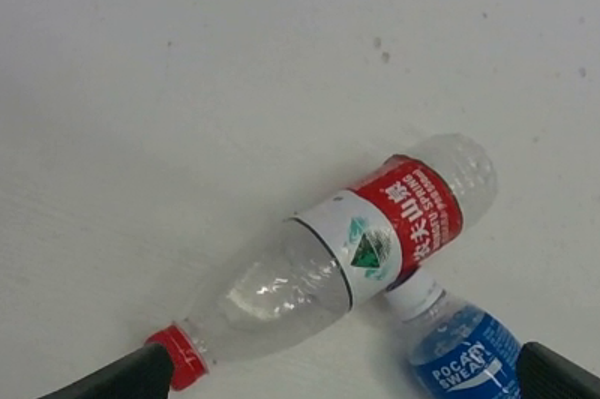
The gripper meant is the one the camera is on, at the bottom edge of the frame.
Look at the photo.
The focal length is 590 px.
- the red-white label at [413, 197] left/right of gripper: Right
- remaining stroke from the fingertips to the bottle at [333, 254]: 5.4 inches
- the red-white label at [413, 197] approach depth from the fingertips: 6.9 inches
